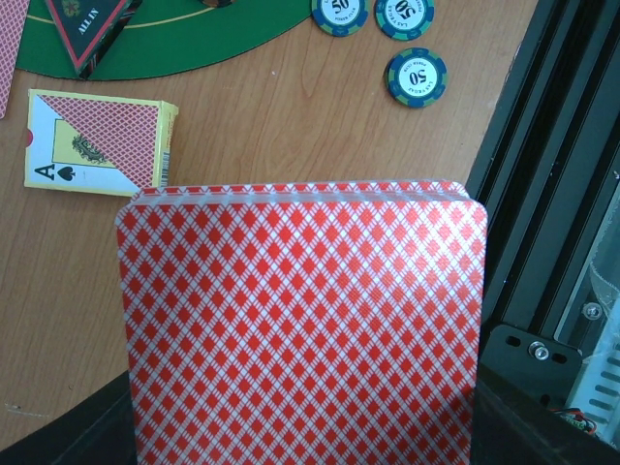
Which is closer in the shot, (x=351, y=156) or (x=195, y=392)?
(x=195, y=392)

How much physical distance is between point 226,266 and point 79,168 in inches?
9.09

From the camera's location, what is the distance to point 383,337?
0.071m

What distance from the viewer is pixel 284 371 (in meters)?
0.070

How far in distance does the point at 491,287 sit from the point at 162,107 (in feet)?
0.851

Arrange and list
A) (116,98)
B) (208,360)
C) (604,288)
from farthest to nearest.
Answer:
(604,288) > (116,98) > (208,360)

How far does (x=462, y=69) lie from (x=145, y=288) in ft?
0.879

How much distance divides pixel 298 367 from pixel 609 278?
0.967ft

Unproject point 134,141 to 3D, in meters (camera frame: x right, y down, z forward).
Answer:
(-0.113, -0.061, 0.247)

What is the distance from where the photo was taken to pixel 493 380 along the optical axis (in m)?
0.072

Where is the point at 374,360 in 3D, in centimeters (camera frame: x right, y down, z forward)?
(1.3, 2.4, 7.1)

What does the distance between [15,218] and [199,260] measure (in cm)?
28.1

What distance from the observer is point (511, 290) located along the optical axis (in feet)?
0.894

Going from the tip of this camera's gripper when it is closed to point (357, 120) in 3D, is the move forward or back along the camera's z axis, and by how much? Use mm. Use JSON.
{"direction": "forward", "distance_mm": 169}

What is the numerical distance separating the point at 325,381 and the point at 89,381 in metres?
0.275

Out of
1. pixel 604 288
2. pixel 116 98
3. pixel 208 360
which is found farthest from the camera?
pixel 604 288

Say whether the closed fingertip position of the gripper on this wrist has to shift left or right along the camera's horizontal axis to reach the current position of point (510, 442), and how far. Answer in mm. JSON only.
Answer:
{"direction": "right", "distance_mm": 33}

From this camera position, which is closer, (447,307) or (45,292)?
(447,307)

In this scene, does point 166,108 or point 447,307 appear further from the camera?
point 166,108

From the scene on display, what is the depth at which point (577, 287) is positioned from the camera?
10.61 inches

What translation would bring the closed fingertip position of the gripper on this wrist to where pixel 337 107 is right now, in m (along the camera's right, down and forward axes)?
(0.021, -0.123, 0.169)

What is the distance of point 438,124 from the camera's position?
0.864 feet

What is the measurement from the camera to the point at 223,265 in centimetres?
6.8

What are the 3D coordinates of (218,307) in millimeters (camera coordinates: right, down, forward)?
(-16, 13, 69)

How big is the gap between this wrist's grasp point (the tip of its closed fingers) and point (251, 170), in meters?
0.193

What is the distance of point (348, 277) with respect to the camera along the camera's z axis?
0.069 metres

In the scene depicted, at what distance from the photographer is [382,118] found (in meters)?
0.264
